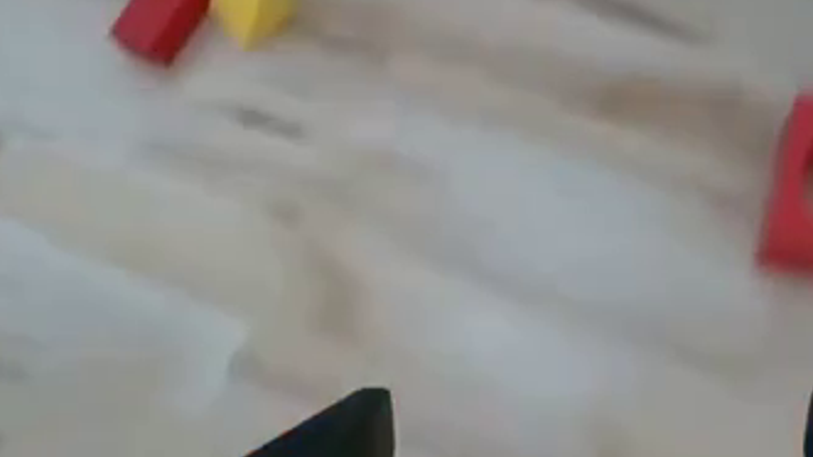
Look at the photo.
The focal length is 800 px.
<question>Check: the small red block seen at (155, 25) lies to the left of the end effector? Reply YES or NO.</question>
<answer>YES.</answer>
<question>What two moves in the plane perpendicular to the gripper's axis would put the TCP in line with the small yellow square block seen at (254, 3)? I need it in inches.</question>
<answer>5.1 inches to the left, then 1.9 inches up.</answer>
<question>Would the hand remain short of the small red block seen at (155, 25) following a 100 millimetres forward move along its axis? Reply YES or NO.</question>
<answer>YES.</answer>
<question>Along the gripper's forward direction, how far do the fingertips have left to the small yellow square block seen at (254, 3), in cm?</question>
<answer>Approx. 26.9 centimetres.</answer>
